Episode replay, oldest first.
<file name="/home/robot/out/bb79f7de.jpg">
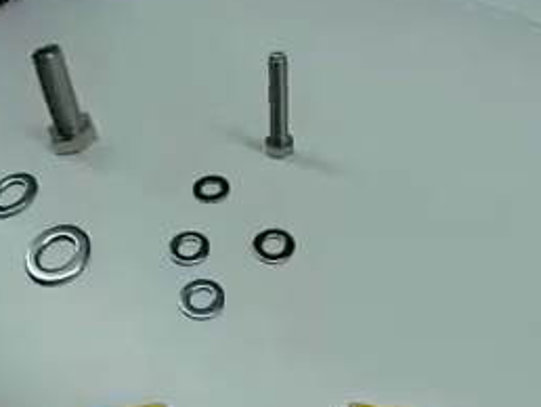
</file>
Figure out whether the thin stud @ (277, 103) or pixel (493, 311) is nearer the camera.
pixel (493, 311)
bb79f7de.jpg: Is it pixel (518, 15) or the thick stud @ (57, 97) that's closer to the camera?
the thick stud @ (57, 97)
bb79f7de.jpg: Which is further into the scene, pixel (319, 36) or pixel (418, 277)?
pixel (319, 36)
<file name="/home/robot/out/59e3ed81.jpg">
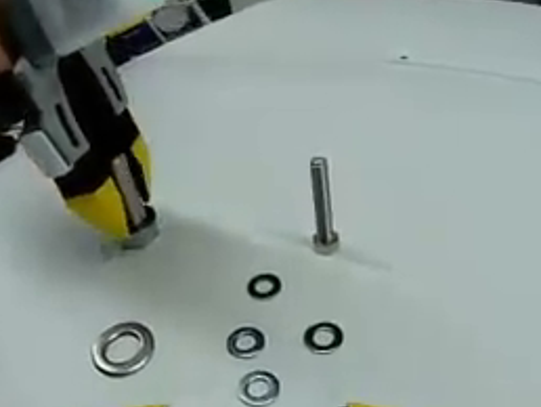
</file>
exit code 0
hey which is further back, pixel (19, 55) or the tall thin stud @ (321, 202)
the tall thin stud @ (321, 202)
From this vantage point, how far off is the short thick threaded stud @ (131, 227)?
29.0 cm
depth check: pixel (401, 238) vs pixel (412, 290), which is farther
pixel (401, 238)
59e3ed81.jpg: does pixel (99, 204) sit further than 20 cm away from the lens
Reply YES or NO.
YES
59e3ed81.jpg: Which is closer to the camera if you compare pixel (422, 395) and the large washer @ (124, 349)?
pixel (422, 395)
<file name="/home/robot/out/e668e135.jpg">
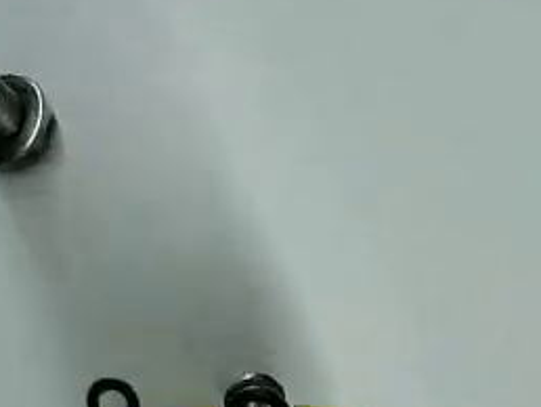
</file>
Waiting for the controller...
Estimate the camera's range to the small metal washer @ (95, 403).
13.5 cm
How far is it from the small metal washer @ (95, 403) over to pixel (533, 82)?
23.3 cm
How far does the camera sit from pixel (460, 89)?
17.5 cm
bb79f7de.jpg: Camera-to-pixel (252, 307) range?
18.4 cm
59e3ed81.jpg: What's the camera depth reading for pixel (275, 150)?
39.1 cm
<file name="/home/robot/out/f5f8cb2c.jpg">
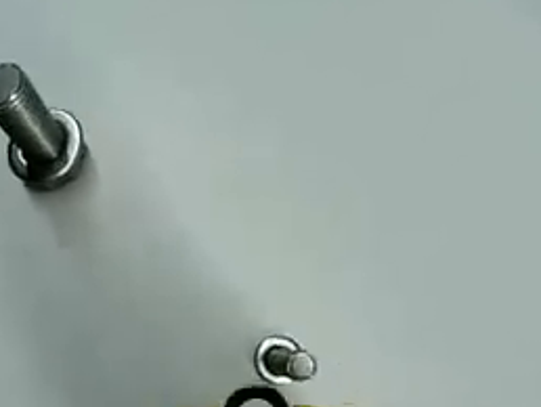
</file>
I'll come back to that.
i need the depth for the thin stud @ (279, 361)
17.8 cm
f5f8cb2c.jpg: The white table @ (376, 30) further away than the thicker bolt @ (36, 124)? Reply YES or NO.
YES
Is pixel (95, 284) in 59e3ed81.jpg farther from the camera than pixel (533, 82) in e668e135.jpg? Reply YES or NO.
YES
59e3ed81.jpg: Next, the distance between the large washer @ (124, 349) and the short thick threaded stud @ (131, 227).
9.2 cm
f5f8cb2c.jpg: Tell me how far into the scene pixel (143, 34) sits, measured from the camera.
22.2 cm
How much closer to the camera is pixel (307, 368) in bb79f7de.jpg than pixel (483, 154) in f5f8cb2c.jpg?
6.2 cm
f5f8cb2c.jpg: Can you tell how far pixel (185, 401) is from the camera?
16.9 cm
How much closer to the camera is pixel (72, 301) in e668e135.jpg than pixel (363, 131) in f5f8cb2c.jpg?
7.6 cm
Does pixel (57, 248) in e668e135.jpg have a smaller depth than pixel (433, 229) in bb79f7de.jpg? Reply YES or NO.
YES
